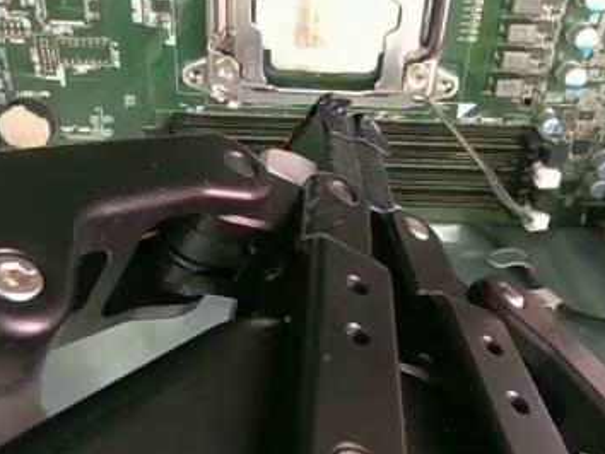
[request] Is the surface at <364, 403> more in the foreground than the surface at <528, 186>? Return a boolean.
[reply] true
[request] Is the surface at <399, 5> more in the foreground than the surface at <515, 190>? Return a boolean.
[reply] true
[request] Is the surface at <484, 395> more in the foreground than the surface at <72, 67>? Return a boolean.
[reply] true
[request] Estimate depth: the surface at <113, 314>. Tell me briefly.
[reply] About 4 in from the camera.
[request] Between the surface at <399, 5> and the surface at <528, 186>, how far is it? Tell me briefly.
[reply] I'd say 4 in.
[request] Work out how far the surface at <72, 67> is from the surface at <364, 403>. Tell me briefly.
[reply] Roughly 8 in in a straight line.
